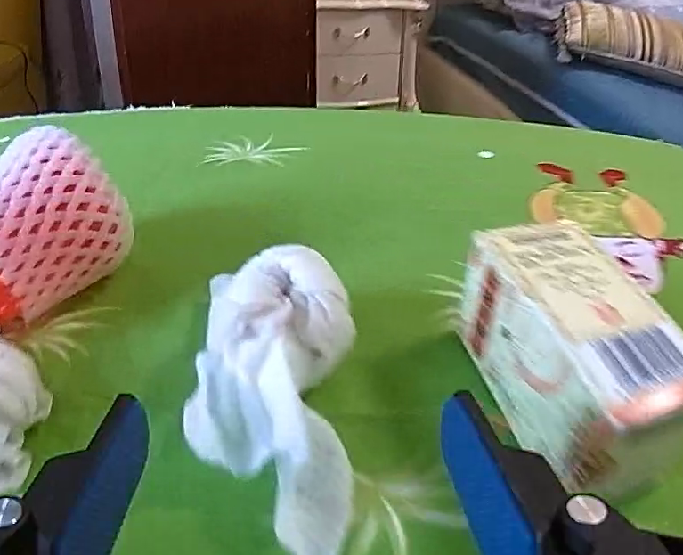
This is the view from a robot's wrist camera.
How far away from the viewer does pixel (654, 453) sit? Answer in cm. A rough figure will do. About 15 centimeters.
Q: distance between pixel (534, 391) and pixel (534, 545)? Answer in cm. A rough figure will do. About 10 centimeters.
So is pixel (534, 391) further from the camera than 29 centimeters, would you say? No.
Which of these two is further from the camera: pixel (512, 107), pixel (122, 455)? Pixel (512, 107).
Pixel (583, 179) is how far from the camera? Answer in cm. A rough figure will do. About 36 centimeters.
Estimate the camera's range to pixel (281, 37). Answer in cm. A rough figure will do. About 69 centimeters.
